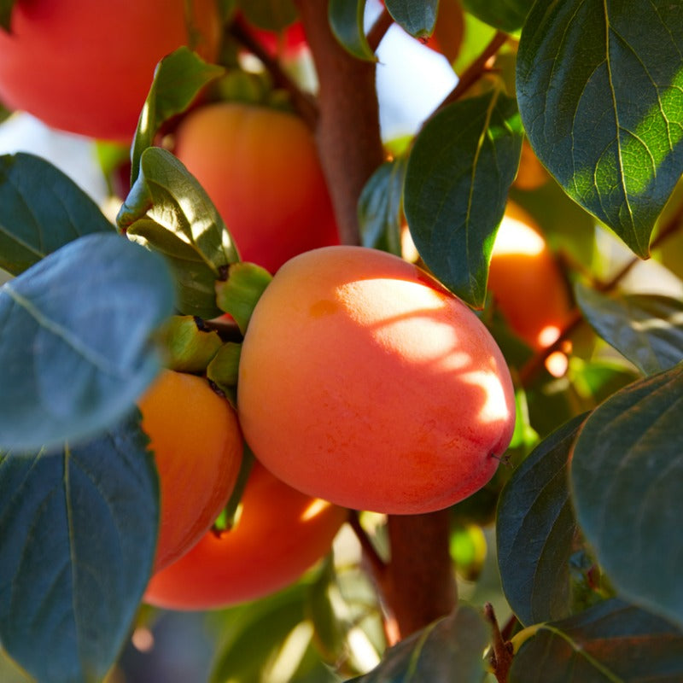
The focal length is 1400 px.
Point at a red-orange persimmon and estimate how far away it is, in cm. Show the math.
Location: (250, 550)
Edge pixels: (154, 604), (330, 504)
Size in the image = √((330 − 154)² + (604 − 504)²) = 202 px
Physical size ≈ 6.1 cm
Depth = focal length × physical size ÷ size in the image = 1400 × 6.1 ÷ 202 = 42.3 cm
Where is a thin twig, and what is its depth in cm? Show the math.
Location: (277, 74)
Edge pixels: (232, 22), (317, 122)
Size in the image = √((317 − 232)² + (122 − 22)²) = 131 px
Physical size ≈ 4.7 cm
Depth = focal length × physical size ÷ size in the image = 1400 × 4.7 ÷ 131 = 50.2 cm
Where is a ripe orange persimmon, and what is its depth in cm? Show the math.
Location: (373, 385)
Edge pixels: (260, 300), (493, 472)
Size in the image = √((493 − 260)² + (472 − 300)²) = 290 px
Physical size ≈ 7.1 cm
Depth = focal length × physical size ÷ size in the image = 1400 × 7.1 ÷ 290 = 34.3 cm
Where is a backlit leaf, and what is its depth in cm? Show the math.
Location: (463, 189)
Edge pixels: (447, 286), (478, 96)
Size in the image = √((478 − 447)² + (286 − 96)²) = 193 px
Physical size ≈ 5.5 cm
Depth = focal length × physical size ÷ size in the image = 1400 × 5.5 ÷ 193 = 39.9 cm
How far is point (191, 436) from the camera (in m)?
0.349
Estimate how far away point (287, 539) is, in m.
0.426
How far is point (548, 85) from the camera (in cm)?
36.5
